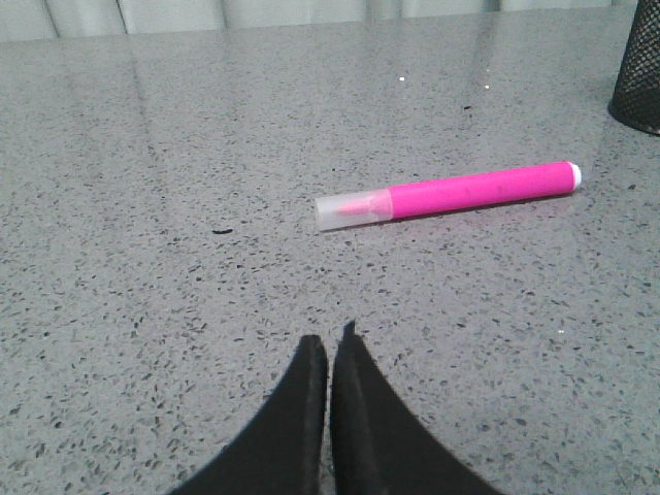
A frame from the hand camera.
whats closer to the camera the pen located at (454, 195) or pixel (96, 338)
pixel (96, 338)
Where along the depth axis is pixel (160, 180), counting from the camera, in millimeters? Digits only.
284
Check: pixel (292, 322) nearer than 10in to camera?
Yep.
